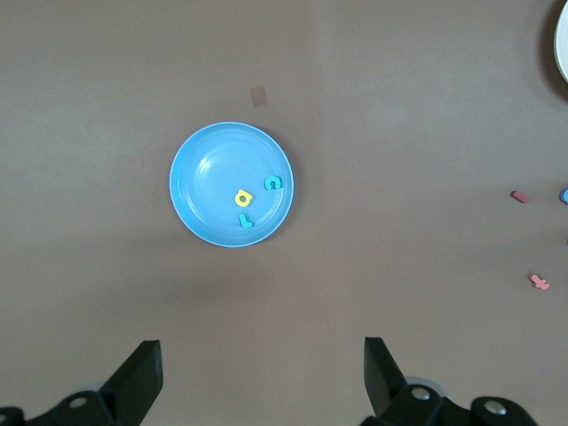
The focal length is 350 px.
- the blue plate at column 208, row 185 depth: 56 centimeters
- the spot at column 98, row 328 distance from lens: 62 centimeters
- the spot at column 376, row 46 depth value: 52 centimeters
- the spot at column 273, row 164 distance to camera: 55 centimeters
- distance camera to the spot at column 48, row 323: 62 centimeters
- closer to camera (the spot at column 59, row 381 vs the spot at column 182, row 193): the spot at column 182, row 193
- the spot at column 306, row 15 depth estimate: 52 centimeters
